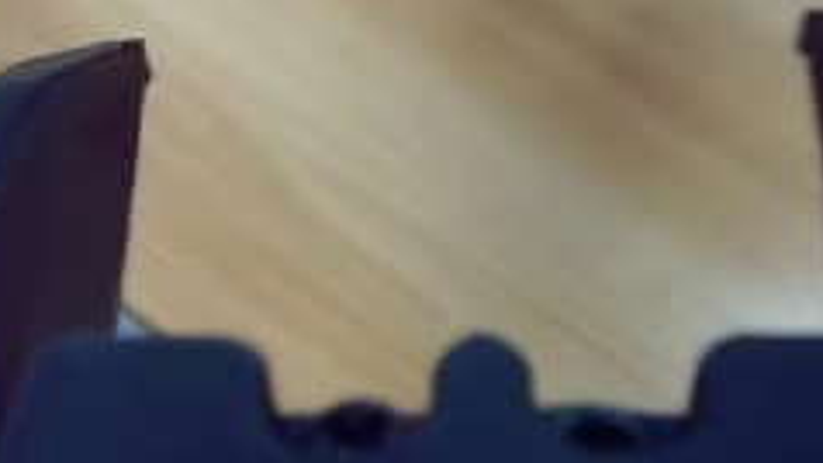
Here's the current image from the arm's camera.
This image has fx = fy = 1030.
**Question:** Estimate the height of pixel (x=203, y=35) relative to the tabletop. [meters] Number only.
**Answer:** 0.000

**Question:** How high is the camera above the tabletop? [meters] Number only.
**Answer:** 0.362

